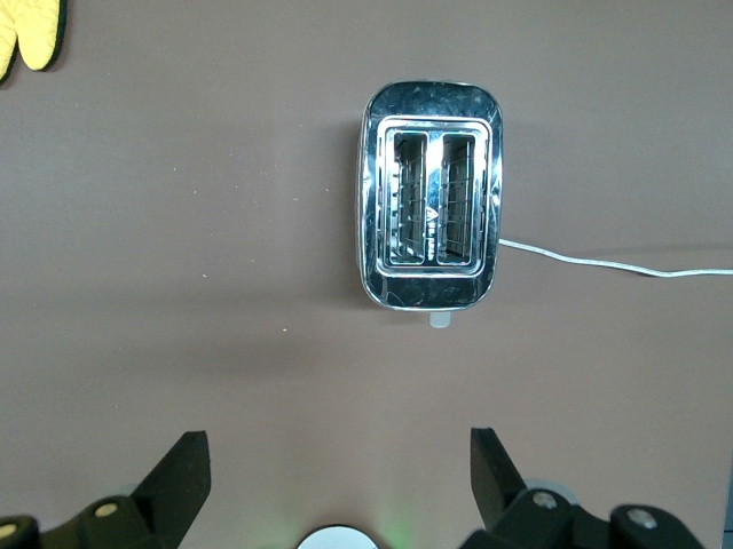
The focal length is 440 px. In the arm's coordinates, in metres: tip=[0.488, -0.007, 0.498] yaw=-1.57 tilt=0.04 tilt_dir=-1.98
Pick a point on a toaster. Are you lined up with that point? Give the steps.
Toaster: pixel (432, 212)
Going straight down, the gripper lands at: (345, 271)
Error right in the picture ≈ 0.096 m
Error up in the picture ≈ 0.085 m
Picture right, in the arm's axes = (cos(yaw), sin(yaw)) = (cos(-1.57), sin(-1.57)) = (0.001, -1.000)
Picture up, in the arm's axes = (-sin(yaw), cos(yaw)) = (1.000, 0.001)
Move = error right * picture right + error up * picture up = 0.096 * (0.001, -1.000) + 0.085 * (1.000, 0.001) = (0.085, -0.096) m
Goal = tip + move = (0.488, -0.007) + (0.085, -0.096) = (0.573, -0.103) m
Distance to move = sqrt(0.085^2 + (-0.096)^2) = 0.128 m
Lined up (within 0.02 m)? 0.128 >= 0.02, so no
